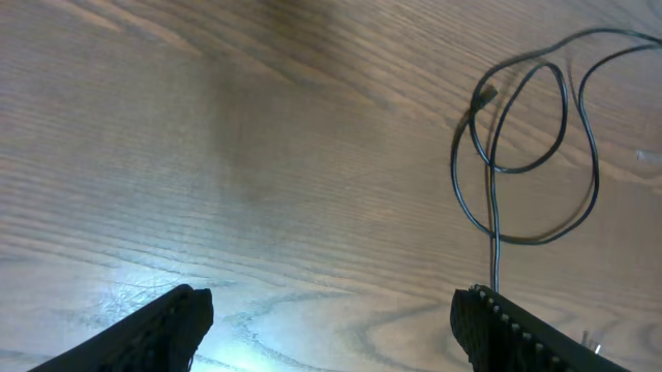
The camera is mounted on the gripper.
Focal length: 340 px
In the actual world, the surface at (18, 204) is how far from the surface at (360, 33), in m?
0.309
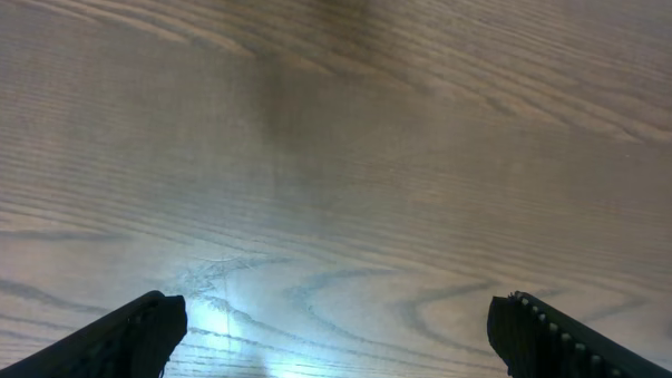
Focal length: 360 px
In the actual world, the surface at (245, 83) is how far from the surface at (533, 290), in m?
0.369
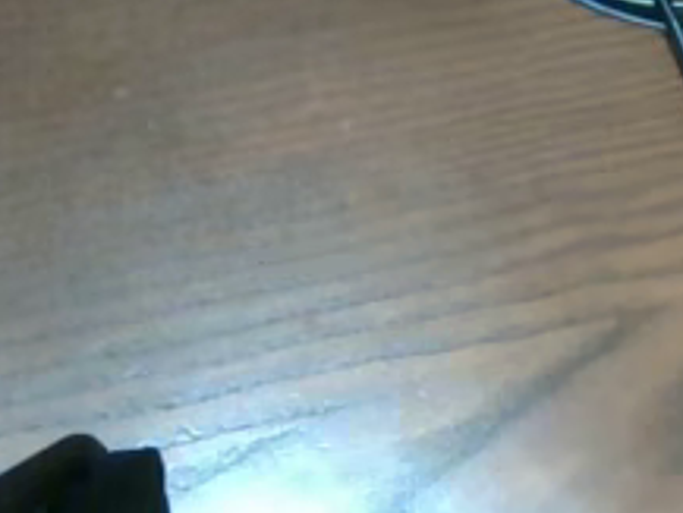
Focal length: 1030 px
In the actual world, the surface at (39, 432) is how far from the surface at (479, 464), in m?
0.118
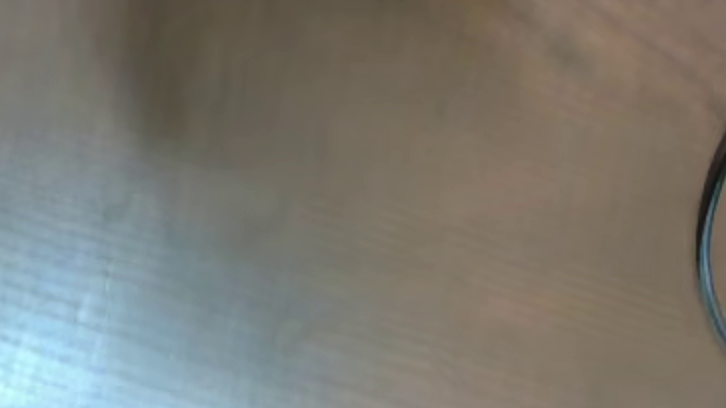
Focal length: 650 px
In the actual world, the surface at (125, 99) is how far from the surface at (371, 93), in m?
0.091
